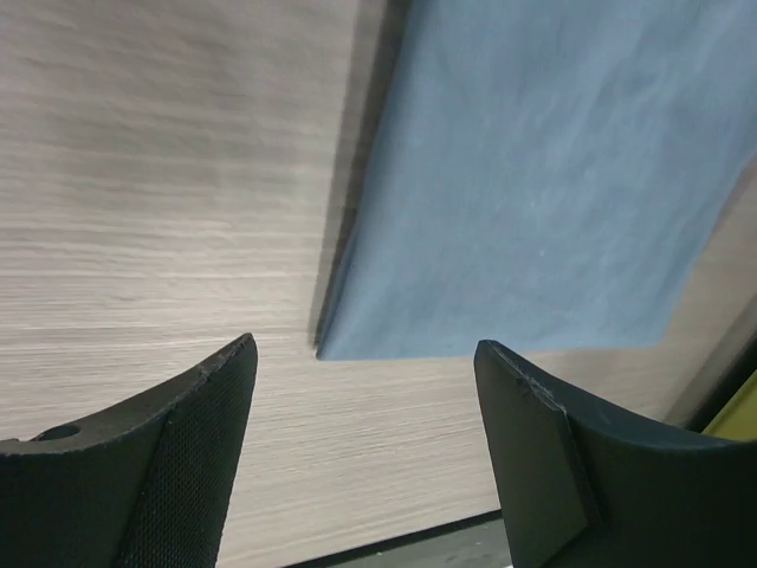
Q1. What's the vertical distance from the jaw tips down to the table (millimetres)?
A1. 82 millimetres

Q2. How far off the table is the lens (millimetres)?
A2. 188 millimetres

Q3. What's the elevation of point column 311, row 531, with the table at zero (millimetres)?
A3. 0 millimetres

